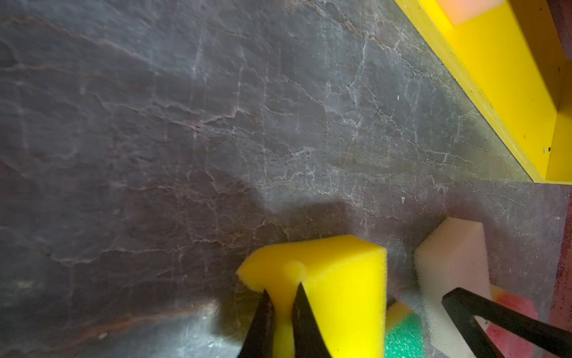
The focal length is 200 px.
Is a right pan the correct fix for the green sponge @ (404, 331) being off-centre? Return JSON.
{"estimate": "yes"}
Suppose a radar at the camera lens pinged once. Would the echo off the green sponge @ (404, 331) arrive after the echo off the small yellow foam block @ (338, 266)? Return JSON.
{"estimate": "yes"}
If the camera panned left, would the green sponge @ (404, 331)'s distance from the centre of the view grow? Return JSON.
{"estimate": "yes"}
